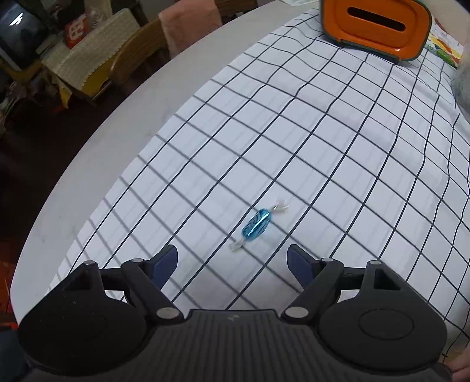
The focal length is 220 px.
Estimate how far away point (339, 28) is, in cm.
25.1
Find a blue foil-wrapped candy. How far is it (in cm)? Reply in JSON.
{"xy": [255, 227], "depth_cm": 20.8}
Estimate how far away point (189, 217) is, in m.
0.23
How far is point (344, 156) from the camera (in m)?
0.23
